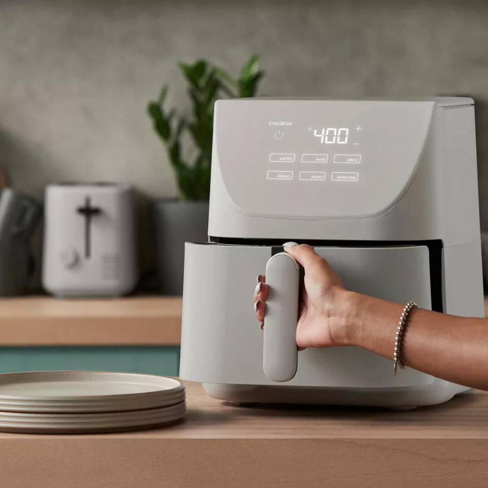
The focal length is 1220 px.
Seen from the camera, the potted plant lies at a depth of 2248 millimeters.
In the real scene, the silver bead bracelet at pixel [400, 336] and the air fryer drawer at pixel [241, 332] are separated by 158 millimeters, point to point.
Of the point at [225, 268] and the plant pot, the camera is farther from the plant pot.
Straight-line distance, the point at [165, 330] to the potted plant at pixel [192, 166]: 442 millimeters.
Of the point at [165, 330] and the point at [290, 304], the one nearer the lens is the point at [290, 304].
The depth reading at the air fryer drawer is 1172 millimeters.
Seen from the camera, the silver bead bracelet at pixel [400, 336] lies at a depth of 1109 millimeters.
